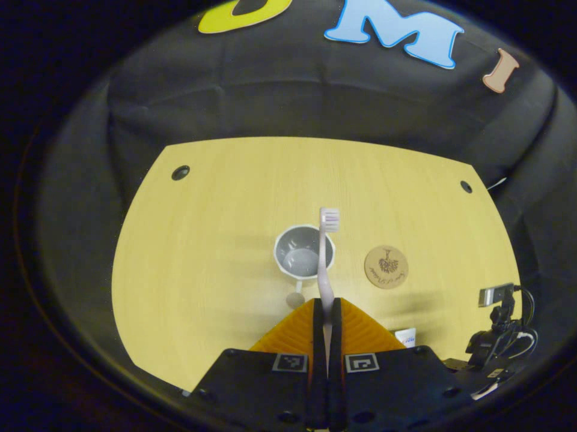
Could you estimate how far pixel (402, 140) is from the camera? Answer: 0.552 metres
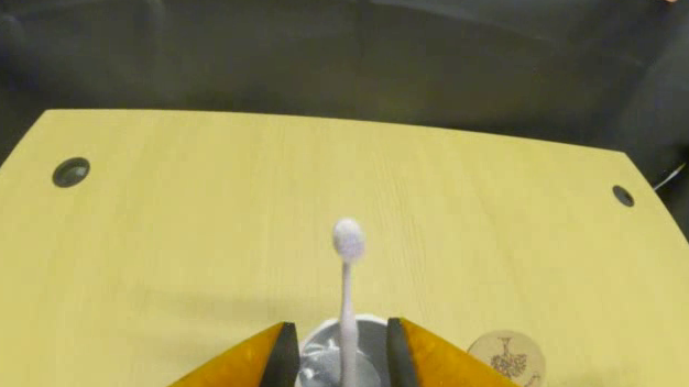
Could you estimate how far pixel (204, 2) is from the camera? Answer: 0.441 metres
